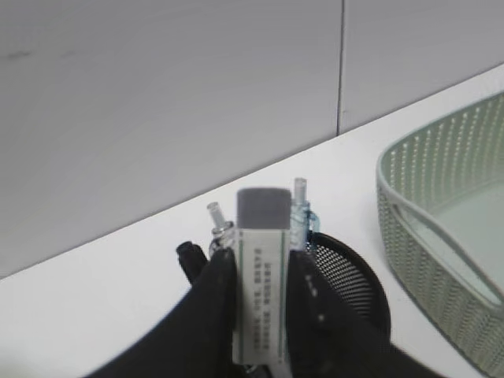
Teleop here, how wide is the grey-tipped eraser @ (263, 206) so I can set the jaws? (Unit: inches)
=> 0.6 in
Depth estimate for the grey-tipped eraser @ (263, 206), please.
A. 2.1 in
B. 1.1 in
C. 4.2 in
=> C
